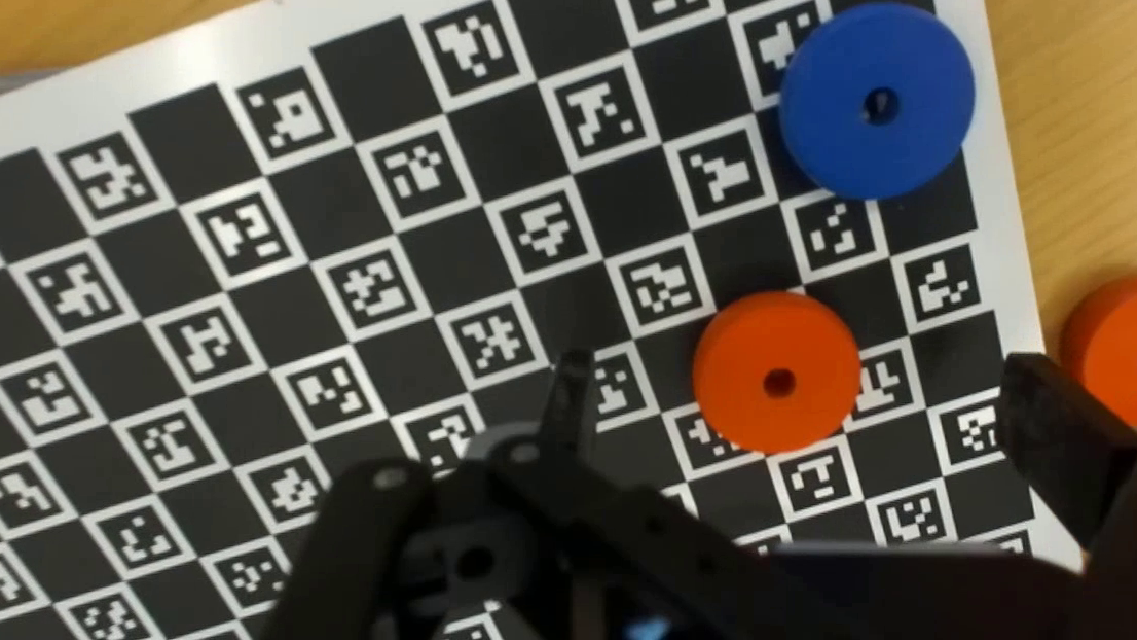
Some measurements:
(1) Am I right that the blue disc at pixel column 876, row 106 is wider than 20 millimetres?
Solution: yes
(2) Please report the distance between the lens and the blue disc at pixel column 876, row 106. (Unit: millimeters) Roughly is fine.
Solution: 155 millimetres
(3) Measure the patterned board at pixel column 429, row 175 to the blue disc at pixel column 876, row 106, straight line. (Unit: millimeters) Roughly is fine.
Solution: 94 millimetres
